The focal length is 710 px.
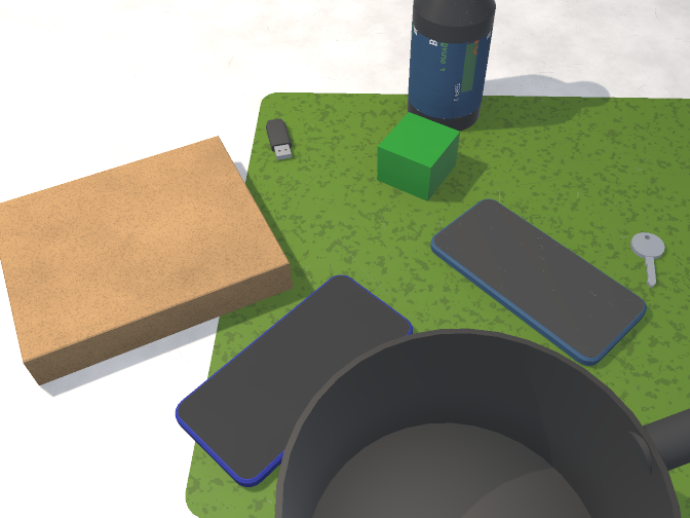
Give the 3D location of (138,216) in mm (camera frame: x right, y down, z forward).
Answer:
(-145, -30, 500)

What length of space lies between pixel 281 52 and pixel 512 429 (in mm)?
427

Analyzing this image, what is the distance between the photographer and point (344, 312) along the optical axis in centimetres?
46.7

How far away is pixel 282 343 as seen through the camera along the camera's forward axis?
45.3 cm

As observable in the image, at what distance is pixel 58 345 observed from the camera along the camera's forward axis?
0.432 meters

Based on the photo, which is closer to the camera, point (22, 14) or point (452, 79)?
point (452, 79)

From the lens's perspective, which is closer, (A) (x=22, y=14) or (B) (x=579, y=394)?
(B) (x=579, y=394)

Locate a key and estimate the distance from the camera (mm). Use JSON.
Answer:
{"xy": [648, 252], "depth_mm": 501}

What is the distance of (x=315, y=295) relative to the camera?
1.565 feet

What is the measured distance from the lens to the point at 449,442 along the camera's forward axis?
411 millimetres

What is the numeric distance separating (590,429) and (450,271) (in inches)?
6.77

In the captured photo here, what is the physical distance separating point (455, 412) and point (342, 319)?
0.324 feet

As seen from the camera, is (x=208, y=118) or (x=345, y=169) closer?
(x=345, y=169)

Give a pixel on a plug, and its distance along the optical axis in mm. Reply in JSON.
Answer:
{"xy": [278, 138], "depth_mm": 581}

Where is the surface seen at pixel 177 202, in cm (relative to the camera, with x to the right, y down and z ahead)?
(-11.9, -4.0, 50.7)

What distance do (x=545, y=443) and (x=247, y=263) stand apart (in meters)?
0.217

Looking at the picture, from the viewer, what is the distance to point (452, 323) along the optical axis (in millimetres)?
470

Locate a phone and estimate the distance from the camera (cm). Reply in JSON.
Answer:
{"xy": [283, 377], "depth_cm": 43.7}

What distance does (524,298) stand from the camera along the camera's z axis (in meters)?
0.471

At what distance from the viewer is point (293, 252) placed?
0.513m
